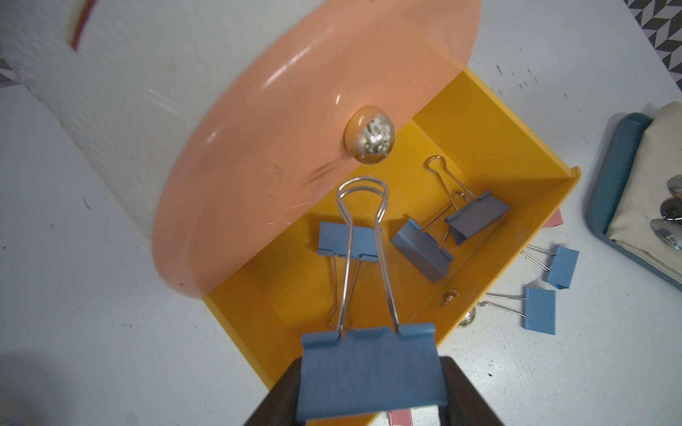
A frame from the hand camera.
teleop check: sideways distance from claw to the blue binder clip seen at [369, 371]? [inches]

0.1 inches right

